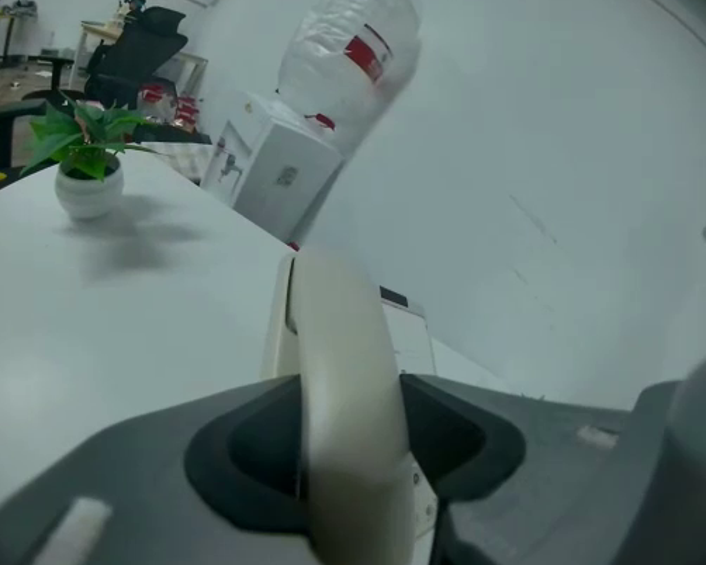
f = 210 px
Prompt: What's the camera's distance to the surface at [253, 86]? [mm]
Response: About 829 millimetres from the camera.

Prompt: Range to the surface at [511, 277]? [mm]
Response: 446 millimetres or so.

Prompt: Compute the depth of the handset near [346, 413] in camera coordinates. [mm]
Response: The handset near [346, 413] sits about 74 millimetres away.

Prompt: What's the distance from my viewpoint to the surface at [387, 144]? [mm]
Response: It's about 549 millimetres away.

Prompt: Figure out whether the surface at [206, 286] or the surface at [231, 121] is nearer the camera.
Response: Closer: the surface at [206, 286]

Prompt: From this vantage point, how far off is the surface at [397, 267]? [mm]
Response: Roughly 603 millimetres from the viewpoint.

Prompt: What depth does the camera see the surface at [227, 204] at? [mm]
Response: Maybe 533 millimetres.

